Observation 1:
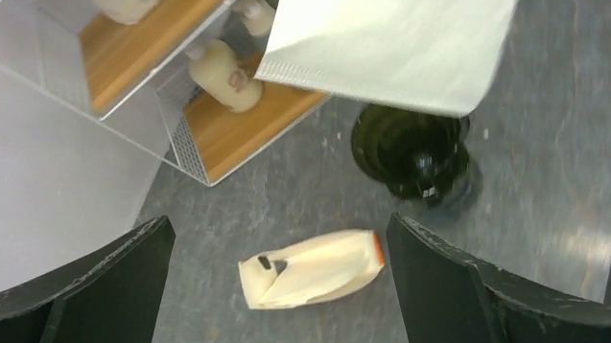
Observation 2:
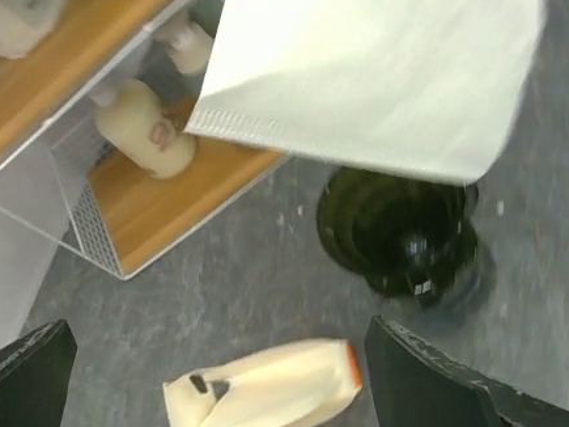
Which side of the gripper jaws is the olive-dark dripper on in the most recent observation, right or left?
Right.

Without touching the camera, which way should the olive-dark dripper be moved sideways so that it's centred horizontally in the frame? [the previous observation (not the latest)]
Left.

